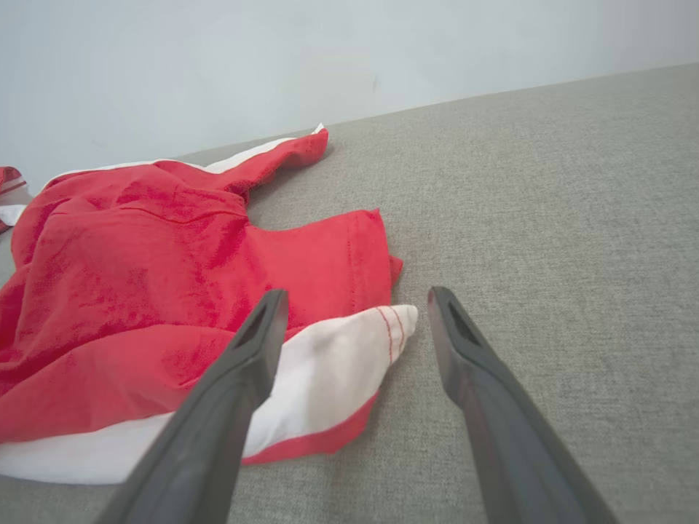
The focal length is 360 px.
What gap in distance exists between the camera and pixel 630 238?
0.16 metres

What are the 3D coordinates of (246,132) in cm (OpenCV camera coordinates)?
(-18.3, -23.1, 66.5)

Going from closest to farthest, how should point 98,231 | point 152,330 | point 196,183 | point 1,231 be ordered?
1. point 152,330
2. point 98,231
3. point 196,183
4. point 1,231

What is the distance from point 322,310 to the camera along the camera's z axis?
16.9 cm

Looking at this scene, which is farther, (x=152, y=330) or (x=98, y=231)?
(x=98, y=231)

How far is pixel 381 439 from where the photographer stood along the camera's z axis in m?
0.13

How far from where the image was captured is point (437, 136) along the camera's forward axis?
302mm

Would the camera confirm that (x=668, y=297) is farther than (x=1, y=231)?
No

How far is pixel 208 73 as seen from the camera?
61.7 centimetres

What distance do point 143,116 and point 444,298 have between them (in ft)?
2.54

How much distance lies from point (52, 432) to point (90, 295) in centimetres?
7.5

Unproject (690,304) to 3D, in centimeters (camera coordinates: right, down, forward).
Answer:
(13.8, 1.7, 13.0)

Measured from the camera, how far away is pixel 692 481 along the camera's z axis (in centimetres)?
9.1

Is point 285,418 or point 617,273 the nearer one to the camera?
point 285,418

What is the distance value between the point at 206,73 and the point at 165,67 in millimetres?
73

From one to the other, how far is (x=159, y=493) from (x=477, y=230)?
7.17 inches

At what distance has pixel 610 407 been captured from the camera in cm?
11.4

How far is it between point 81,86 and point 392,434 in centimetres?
84.7

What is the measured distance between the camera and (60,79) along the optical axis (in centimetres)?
68.6

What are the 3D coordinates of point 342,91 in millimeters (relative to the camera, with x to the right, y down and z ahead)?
(-9, -271, 585)

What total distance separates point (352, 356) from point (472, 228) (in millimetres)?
108

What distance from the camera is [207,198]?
24.9 cm

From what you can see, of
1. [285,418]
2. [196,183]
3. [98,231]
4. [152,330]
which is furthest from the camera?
[196,183]
